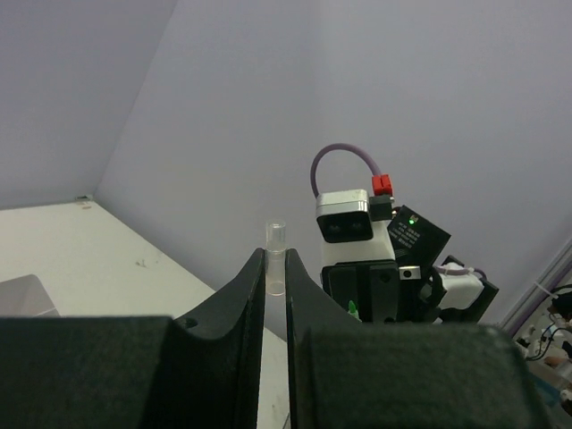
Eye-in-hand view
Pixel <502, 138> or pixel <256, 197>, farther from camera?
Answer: pixel <256, 197>
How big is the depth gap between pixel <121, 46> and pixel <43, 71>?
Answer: 12 centimeters
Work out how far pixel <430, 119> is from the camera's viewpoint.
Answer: 71 centimeters
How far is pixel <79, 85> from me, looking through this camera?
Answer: 74 centimeters
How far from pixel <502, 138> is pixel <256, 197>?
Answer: 53 centimeters
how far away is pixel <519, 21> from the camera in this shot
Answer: 64 centimeters
